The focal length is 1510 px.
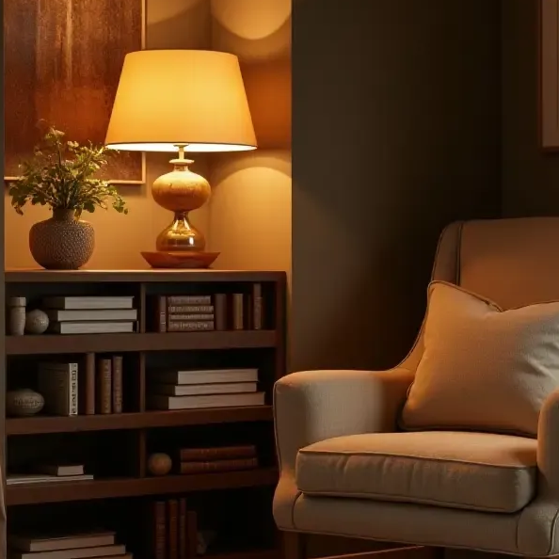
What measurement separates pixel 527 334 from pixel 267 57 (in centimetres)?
122

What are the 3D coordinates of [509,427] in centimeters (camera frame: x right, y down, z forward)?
(58, 37, 376)

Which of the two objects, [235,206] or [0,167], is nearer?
[0,167]

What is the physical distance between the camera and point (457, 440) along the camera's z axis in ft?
11.8

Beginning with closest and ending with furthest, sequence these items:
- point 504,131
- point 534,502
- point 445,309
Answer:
point 534,502
point 445,309
point 504,131

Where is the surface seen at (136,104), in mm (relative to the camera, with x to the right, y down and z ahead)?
(-399, -488, 4223)

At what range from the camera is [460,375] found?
12.6 feet

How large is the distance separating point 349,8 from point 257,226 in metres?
0.70

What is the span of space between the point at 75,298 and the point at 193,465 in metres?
0.59

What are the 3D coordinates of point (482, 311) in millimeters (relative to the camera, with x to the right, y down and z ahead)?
(533, 83, 3950)

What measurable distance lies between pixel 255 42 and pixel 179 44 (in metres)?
0.29

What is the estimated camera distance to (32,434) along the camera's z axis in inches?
161

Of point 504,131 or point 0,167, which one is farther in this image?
point 504,131

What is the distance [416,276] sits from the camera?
15.1ft

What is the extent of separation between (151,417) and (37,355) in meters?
0.37

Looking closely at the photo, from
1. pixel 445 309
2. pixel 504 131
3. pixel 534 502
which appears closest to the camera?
pixel 534 502

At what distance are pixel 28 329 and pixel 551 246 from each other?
56.5 inches

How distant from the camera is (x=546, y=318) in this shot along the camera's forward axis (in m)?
3.80

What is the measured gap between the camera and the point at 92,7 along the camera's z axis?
450cm

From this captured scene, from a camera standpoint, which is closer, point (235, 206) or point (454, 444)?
point (454, 444)

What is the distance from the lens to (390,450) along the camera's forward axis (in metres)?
3.56

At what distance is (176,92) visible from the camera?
419 centimetres

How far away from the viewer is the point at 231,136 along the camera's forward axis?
422 cm
